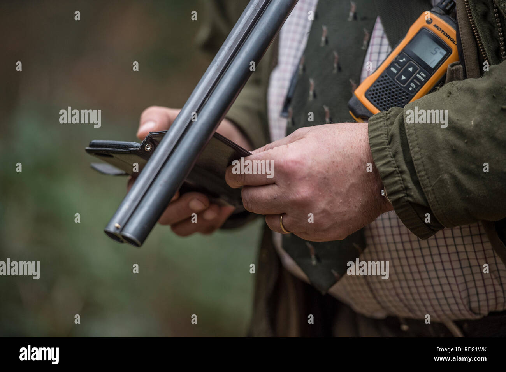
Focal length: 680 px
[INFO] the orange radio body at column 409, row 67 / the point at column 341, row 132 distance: 9.4 centimetres
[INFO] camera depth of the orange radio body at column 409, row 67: 57.1 centimetres
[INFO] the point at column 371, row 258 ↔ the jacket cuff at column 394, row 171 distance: 16.0 centimetres
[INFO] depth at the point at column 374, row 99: 57.5 centimetres
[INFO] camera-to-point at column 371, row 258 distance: 64.9 centimetres
